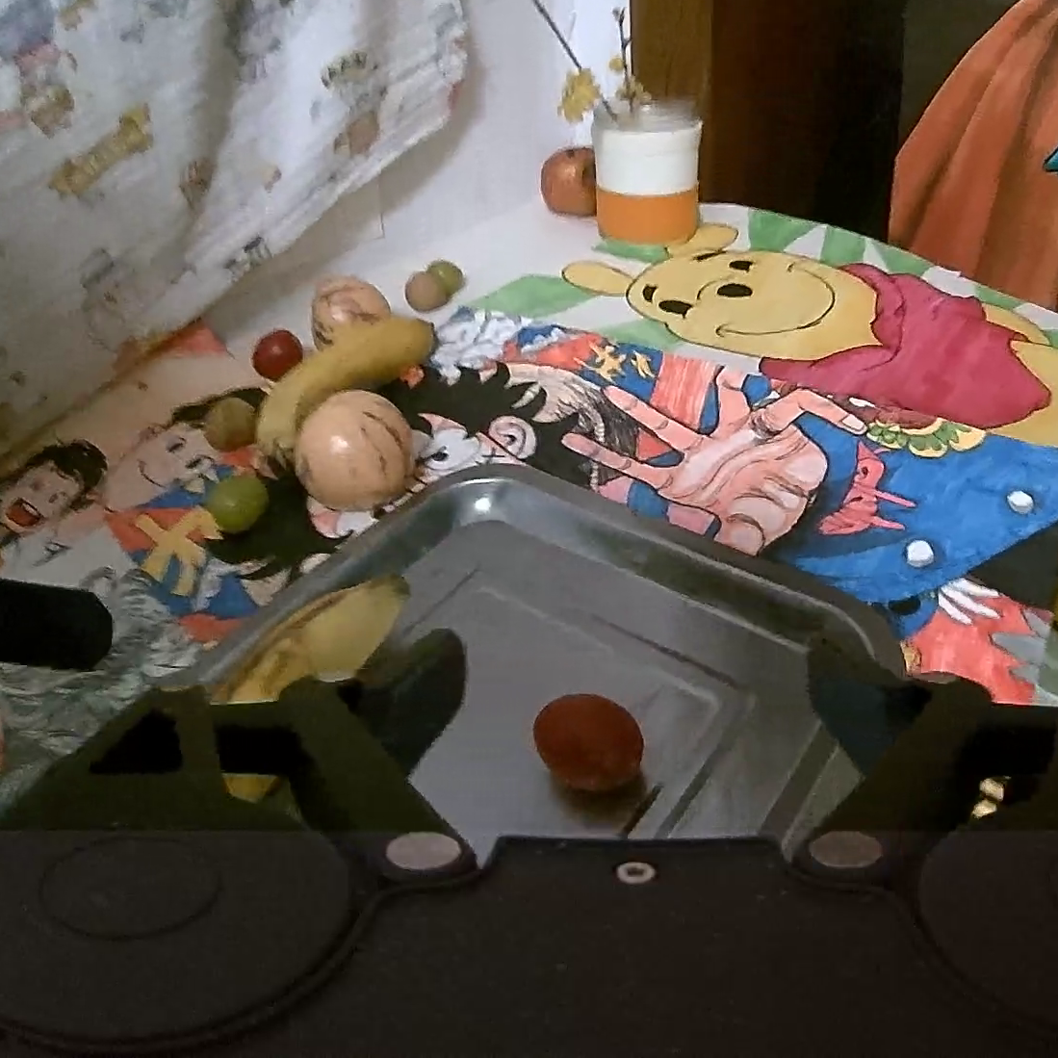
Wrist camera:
I'm wondering how far the small green round fruit located at (239, 501) is from the large pale tan round fruit located at (353, 449).
a) 64 millimetres
b) 36 millimetres
a
I'm wondering how far the tray located at (628, 508) is from the small dark red round fruit located at (588, 738).
a) 112 millimetres
b) 383 millimetres
c) 207 millimetres
d) 707 millimetres
a
I'm wondering how far the reddish apple located at (567, 180) is from the printed white cloth located at (98, 47).
a) 975 millimetres
b) 617 millimetres
c) 391 millimetres
c
depth of the tray
a) 155 millimetres
b) 520 millimetres
c) 85 millimetres
d) 284 millimetres
d
The large pale tan round fruit located at (353, 449) and the small brownish fruit located at (228, 423): which one is nearer to the camera?
a) the small brownish fruit
b) the large pale tan round fruit
b
Which is the far one, the small dark red round fruit located at (588, 738) or the small green round fruit located at (239, 501)?
a) the small green round fruit
b) the small dark red round fruit
a
How broad is the small dark red round fruit located at (588, 738)?
a) 49 millimetres
b) 31 millimetres
b
